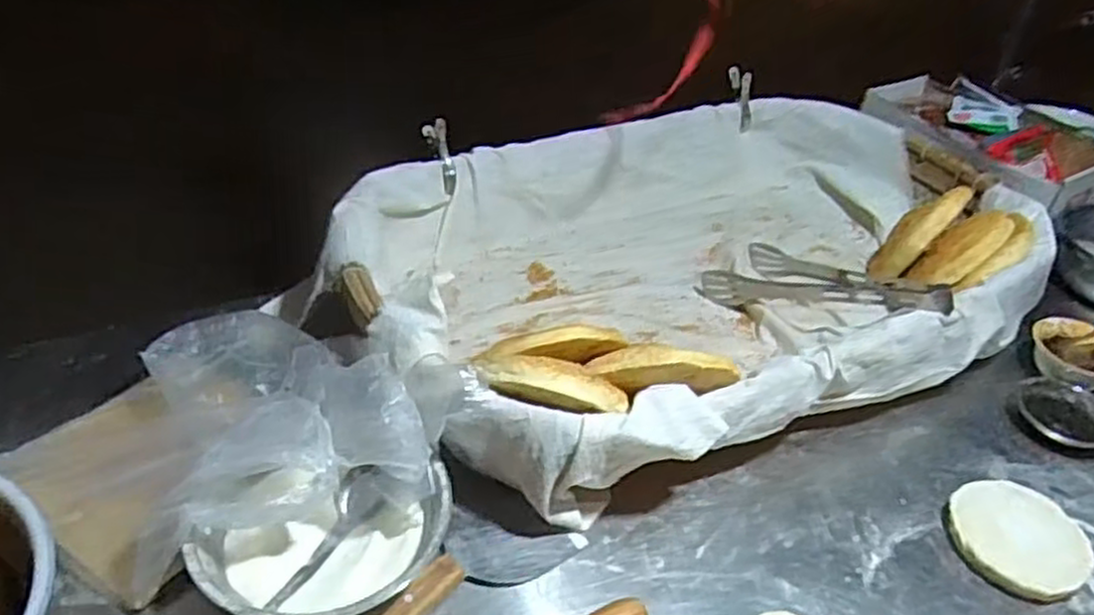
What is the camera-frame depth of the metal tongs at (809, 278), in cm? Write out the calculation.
Edges: (697, 285), (952, 289)
True size across the line of sight ≈ 27.7 cm
Apparent size = √((952 − 697)² + (289 − 285)²) = 255 px
Focal length ≈ 780 px
Distance from the camera = focal length × true size ÷ apparent size = 780 × 27.7 ÷ 255 = 84.7 cm
